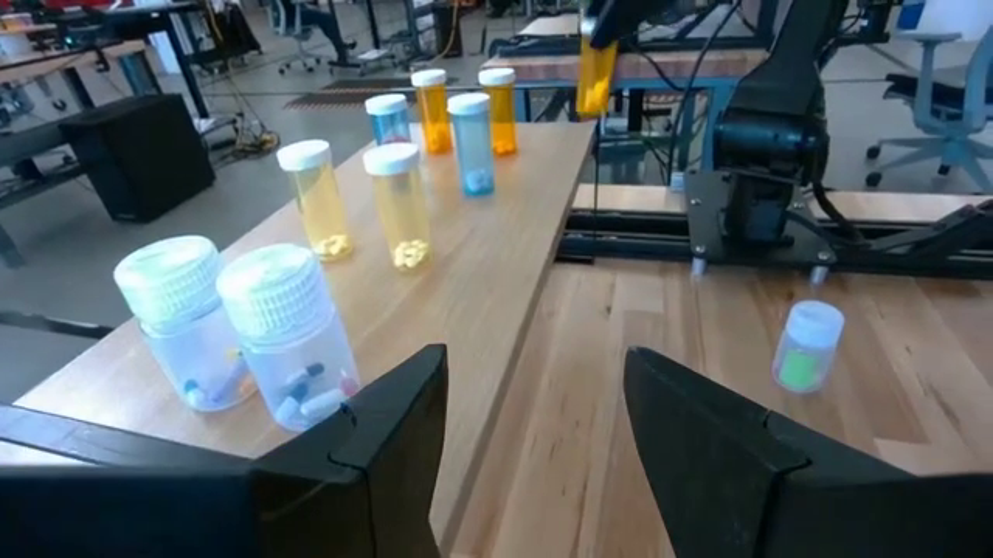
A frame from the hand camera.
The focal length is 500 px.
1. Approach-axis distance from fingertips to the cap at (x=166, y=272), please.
Approx. 6.0 centimeters.
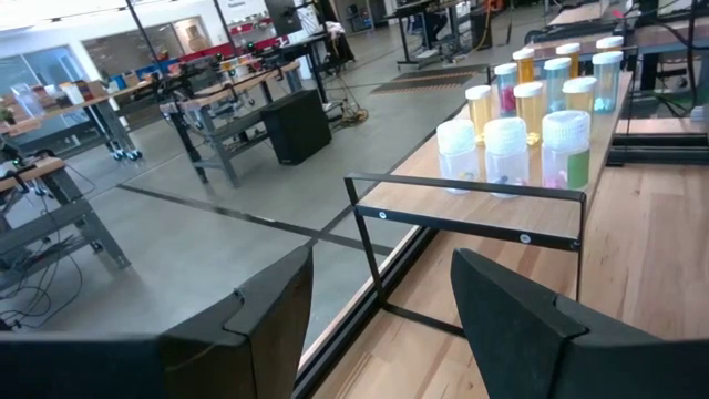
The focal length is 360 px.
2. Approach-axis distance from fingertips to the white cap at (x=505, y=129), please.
Approx. 19.0 centimeters.
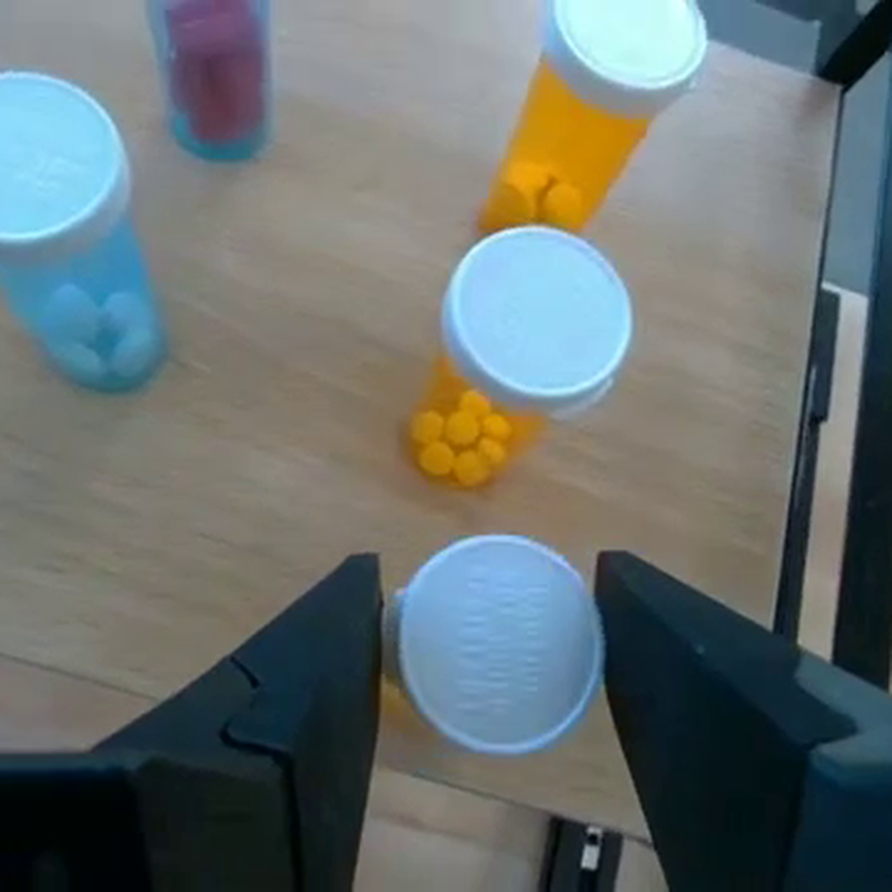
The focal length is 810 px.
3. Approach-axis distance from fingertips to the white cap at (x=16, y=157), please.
Approx. 1.7 centimeters.
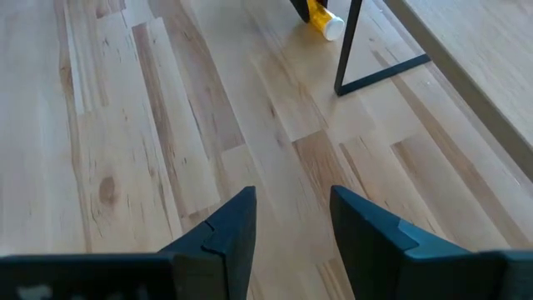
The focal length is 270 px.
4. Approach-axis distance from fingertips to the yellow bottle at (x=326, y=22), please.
Approx. 26.1 centimeters.
